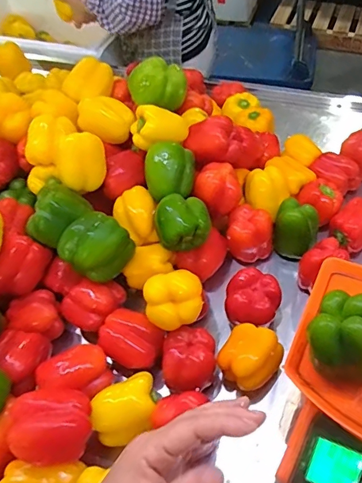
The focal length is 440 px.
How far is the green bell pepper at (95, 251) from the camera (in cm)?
65.0
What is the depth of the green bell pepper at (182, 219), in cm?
67.6
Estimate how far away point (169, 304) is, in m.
0.565
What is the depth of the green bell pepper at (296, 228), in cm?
73.5
